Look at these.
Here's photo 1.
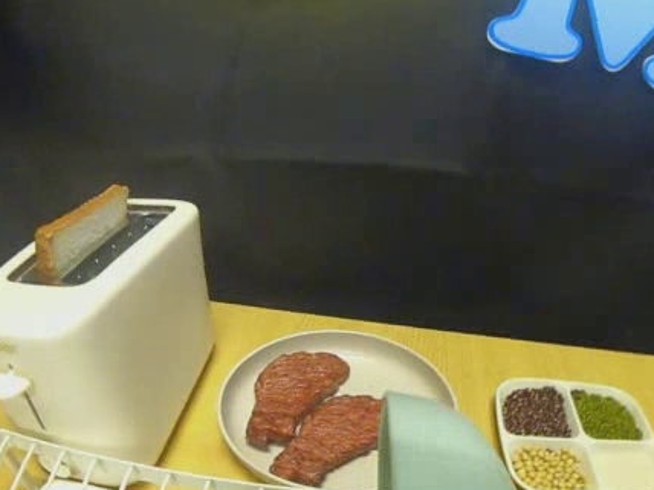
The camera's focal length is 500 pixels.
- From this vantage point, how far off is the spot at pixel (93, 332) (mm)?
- Approx. 293 millimeters
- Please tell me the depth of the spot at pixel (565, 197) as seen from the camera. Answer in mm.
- Approx. 604 millimeters
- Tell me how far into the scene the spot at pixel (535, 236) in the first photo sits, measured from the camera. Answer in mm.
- Approx. 627 millimeters
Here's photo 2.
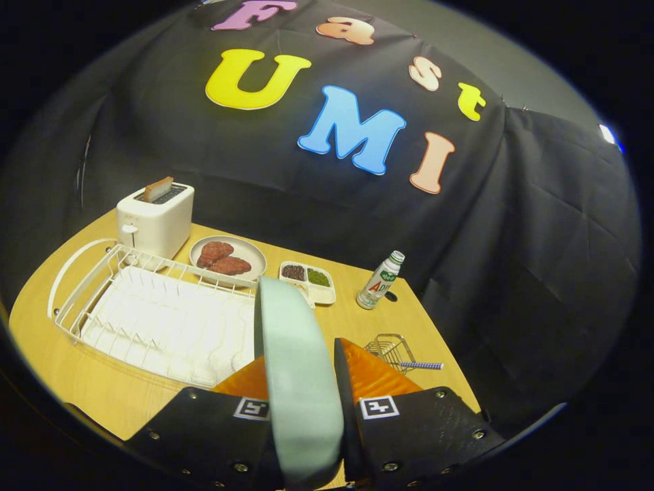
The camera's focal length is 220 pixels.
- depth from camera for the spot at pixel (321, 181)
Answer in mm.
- Approx. 777 millimeters
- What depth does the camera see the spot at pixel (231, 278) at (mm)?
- Approx. 434 millimeters
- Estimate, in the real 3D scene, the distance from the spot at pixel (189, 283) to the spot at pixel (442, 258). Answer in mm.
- Approx. 1078 millimeters
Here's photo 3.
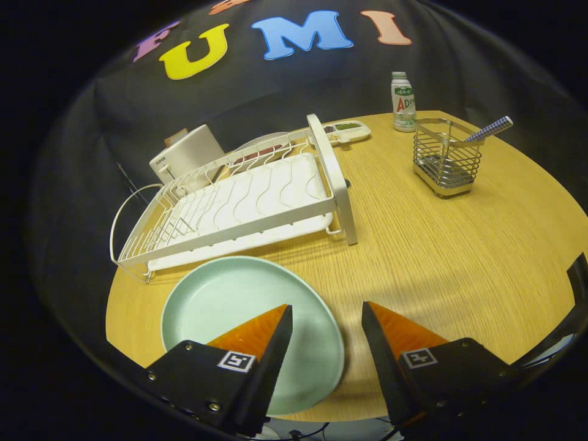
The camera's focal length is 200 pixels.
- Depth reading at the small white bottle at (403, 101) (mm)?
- Approx. 355 millimeters
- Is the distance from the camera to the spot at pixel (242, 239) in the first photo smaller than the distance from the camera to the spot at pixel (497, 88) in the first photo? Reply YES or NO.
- NO
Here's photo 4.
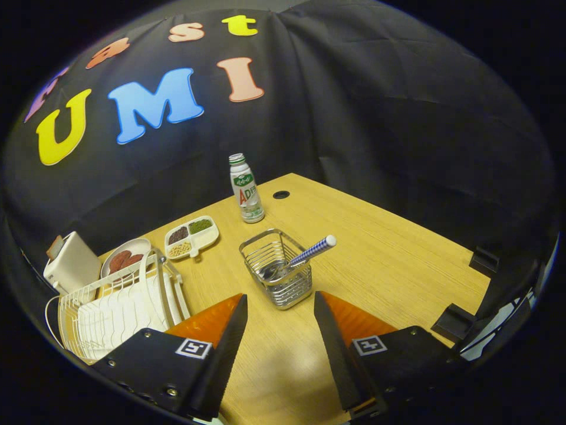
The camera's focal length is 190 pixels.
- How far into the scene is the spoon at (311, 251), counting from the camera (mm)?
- Approx. 212 millimeters
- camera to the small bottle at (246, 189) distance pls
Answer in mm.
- Approx. 464 millimeters
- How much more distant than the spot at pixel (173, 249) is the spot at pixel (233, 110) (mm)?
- Approx. 272 millimeters
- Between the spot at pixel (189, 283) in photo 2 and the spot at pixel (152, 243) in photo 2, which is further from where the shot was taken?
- The spot at pixel (189, 283) in photo 2
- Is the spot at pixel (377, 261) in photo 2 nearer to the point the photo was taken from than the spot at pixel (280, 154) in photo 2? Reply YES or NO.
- NO
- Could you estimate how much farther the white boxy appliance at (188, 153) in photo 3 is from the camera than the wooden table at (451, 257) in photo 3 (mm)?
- Approx. 265 millimeters
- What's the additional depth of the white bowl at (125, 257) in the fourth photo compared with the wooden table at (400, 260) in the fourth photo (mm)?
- Approx. 109 millimeters
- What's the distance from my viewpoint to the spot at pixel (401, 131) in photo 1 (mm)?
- Approx. 597 millimeters
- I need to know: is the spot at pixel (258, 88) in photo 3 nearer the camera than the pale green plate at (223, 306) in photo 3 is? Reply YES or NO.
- NO
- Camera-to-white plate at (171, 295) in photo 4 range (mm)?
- Approx. 298 millimeters
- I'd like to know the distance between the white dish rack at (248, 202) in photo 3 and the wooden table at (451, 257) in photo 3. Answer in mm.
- Approx. 352 millimeters
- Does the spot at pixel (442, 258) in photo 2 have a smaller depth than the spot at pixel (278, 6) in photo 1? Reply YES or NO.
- NO
